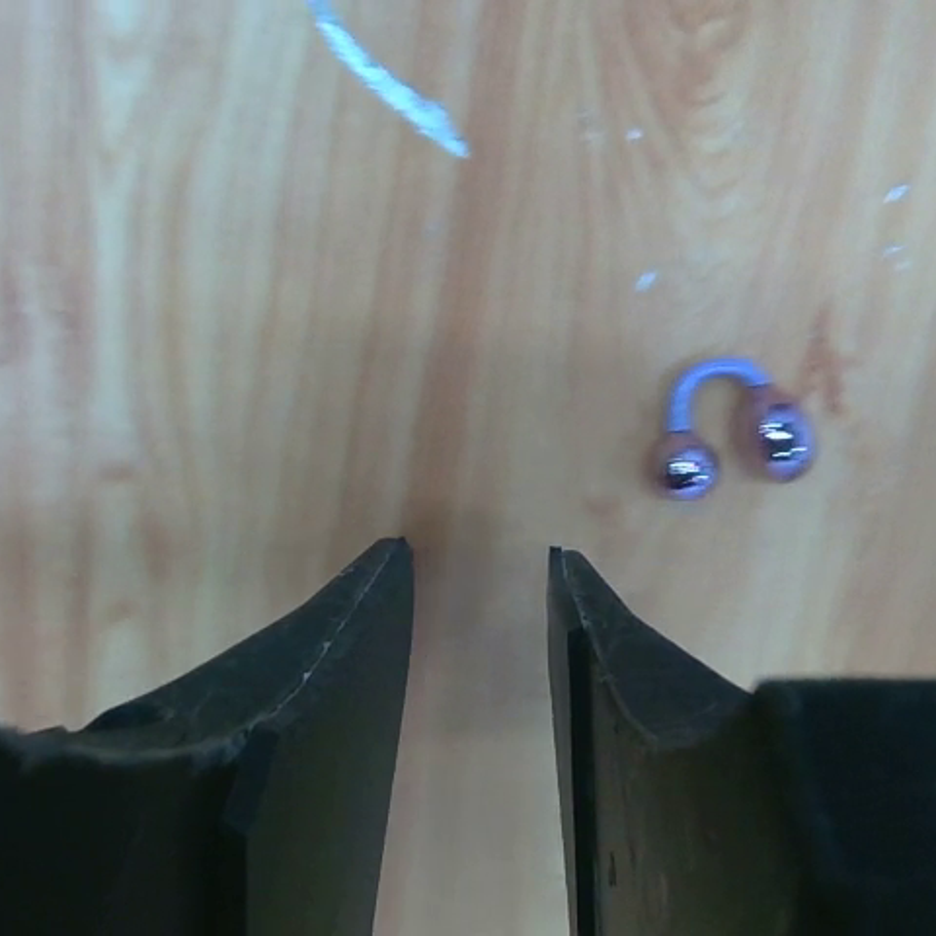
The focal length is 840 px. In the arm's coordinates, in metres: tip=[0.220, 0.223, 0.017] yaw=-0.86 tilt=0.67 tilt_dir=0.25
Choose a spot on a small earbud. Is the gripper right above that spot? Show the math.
Small earbud: pixel (775, 429)
Spot straight below the gripper: (465, 549)
Error right in the picture ≈ 0.063 m
Error up in the picture ≈ 0.018 m
Picture right, in the arm's axes = (cos(yaw), sin(yaw)) = (cos(-0.86), sin(-0.86)) = (0.652, -0.758)
Picture up, in the arm's axes = (-sin(yaw), cos(yaw)) = (0.758, 0.652)
Move = error right · picture right + error up · picture up = 0.063 · (0.652, -0.758) + 0.018 · (0.758, 0.652) = (0.055, -0.036) m
Goal = tip + move = (0.220, 0.223) + (0.055, -0.036) = (0.275, 0.187) m
Distance to move = √(0.055² + (-0.036)²) = 0.066 m
Lined up (within 0.02 m)? 0.066 ≥ 0.02, so no
